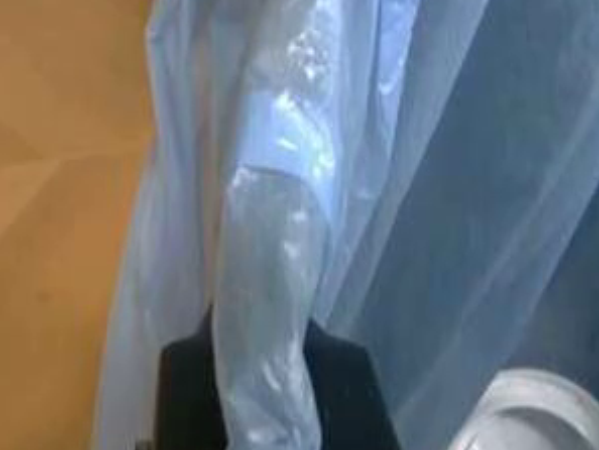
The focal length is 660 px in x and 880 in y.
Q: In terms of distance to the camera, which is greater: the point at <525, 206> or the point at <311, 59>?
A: the point at <525, 206>
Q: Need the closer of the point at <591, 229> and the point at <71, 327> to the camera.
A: the point at <591, 229>
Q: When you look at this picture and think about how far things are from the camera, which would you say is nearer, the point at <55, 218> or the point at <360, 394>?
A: the point at <360, 394>
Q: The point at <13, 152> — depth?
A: 546mm
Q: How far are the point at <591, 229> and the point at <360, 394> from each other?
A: 166mm
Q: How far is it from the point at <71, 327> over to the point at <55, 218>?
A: 82mm
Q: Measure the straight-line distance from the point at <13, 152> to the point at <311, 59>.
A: 506mm
